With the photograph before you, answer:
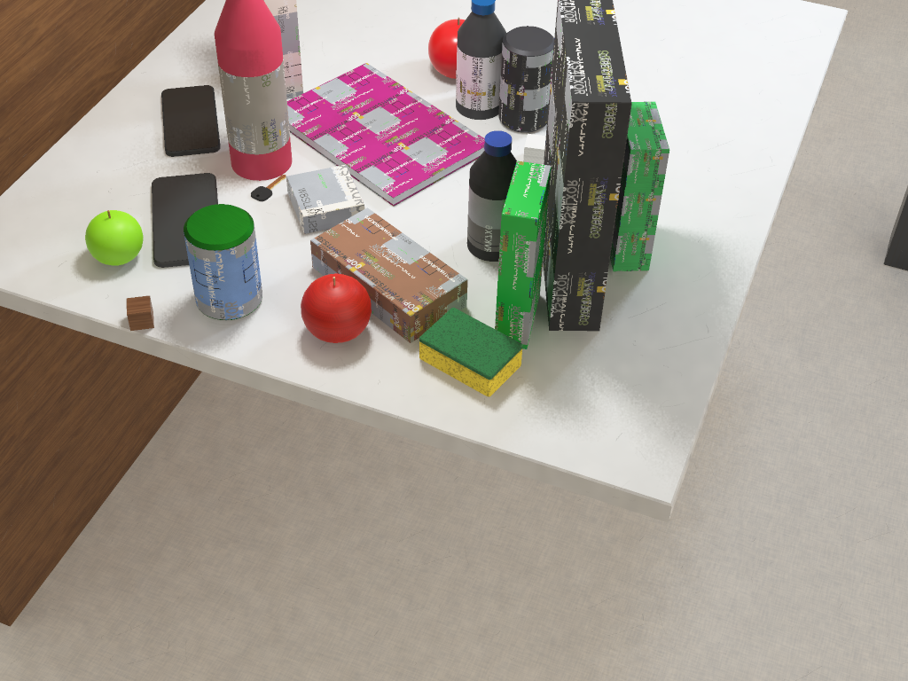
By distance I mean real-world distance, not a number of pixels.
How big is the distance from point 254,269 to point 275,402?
3.411ft

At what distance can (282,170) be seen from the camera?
1.579 metres

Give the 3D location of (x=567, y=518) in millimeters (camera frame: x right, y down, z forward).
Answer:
(196, 308, 2213)

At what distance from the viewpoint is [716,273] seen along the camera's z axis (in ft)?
4.823

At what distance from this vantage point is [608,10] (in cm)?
130.0

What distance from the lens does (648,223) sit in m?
1.419

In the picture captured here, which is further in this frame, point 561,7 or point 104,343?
point 104,343

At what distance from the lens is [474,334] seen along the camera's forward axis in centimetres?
134.6

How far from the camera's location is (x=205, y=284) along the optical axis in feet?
4.468

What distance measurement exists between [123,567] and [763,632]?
105.5 centimetres

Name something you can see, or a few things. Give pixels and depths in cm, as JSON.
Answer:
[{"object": "box", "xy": [522, 250], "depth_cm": 128.0}]

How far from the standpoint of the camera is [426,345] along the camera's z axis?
1.340m

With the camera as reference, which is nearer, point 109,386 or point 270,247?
point 270,247

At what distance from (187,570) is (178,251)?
0.825m

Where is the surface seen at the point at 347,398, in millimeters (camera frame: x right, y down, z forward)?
(-111, 60, 1323)

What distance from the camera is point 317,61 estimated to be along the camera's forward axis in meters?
1.760

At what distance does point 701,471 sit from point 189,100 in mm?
1144

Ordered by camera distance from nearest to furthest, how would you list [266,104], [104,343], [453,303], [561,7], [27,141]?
1. [561,7]
2. [453,303]
3. [266,104]
4. [27,141]
5. [104,343]
